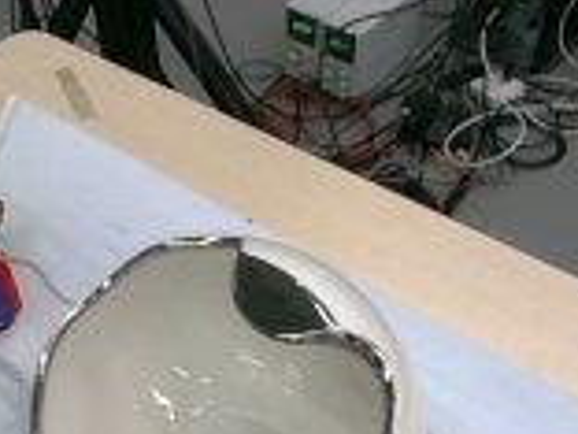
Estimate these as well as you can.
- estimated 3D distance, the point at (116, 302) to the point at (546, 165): 1.24 meters
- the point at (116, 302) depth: 0.30 meters
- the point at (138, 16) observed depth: 1.39 meters
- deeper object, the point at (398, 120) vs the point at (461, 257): the point at (398, 120)
